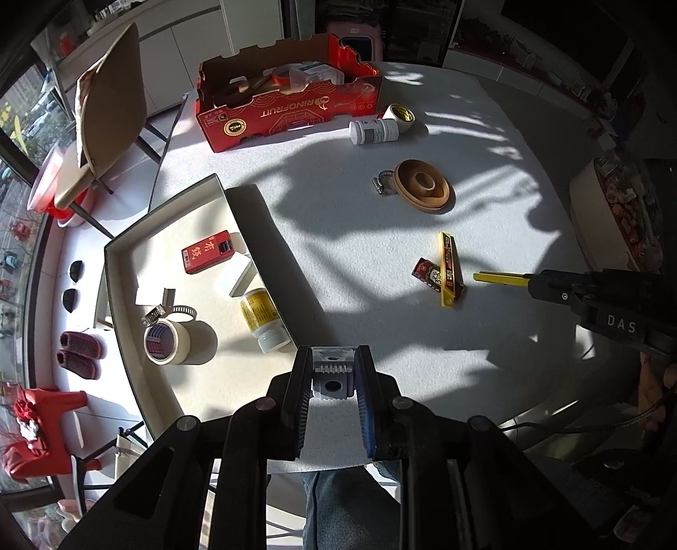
1. Give me the range from the camera to the tray at (127, 271).
12 inches
2. What distance separates pixel (350, 436) from the camera?
10 inches
3. How much distance separates the camera from the white table at (381, 262)?
12 inches
4. Who's closer to the camera, pixel (128, 158) or pixel (482, 135)?
Pixel (482, 135)
